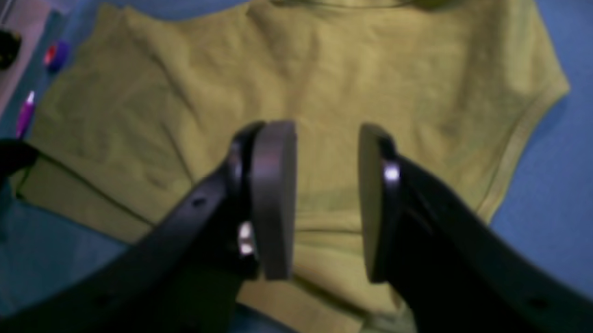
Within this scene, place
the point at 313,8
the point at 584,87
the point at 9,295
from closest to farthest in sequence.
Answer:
the point at 584,87
the point at 313,8
the point at 9,295

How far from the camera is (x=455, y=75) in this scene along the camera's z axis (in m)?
0.228

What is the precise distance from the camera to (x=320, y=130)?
0.274 metres

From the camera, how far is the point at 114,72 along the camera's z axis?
1.600 ft

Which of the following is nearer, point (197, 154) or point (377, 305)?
point (377, 305)

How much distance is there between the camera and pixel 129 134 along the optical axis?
0.428 meters

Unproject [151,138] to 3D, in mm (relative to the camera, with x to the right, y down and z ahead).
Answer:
(-149, -29, 402)

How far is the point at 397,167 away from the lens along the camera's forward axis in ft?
0.282

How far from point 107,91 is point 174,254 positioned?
18.92 inches

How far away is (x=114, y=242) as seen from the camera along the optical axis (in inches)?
15.39

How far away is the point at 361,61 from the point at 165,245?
0.764ft

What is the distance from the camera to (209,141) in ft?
1.124

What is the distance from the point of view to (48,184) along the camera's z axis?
50.0 centimetres

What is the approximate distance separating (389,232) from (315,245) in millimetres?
163

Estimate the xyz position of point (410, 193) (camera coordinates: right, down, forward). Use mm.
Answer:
(27, 6, 86)

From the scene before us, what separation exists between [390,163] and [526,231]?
142 mm

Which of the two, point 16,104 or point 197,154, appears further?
point 16,104

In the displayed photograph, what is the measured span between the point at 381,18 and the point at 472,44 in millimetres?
75

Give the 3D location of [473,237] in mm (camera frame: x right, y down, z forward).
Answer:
(33, 13, 69)

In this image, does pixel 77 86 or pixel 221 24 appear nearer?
pixel 221 24

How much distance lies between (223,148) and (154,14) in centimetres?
26.4

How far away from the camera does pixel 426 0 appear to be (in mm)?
256

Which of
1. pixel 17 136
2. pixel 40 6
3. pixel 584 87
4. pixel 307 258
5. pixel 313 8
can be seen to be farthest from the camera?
pixel 40 6
